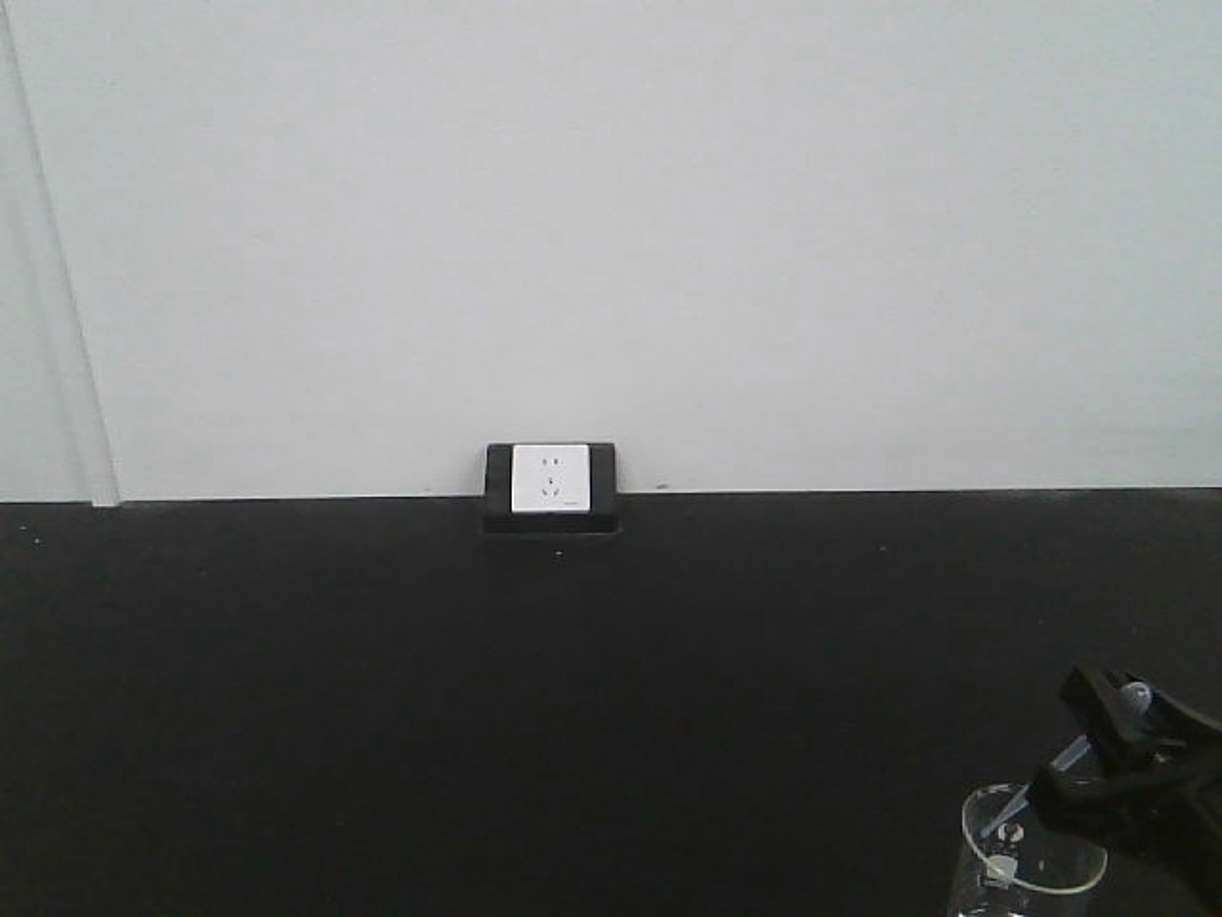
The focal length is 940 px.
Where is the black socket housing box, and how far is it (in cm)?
(556, 488), 103.5 cm
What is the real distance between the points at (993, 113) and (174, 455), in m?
0.965
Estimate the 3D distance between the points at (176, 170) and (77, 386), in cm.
26.9
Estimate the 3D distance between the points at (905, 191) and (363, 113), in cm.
56.0
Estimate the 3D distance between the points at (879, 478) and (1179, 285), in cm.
38.2
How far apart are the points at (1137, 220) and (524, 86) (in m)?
0.660
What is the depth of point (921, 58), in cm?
93.1
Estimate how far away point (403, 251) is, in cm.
98.2
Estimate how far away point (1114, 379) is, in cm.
107.3
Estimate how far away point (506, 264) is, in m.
0.994
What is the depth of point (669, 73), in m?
0.923
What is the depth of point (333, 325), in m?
1.013
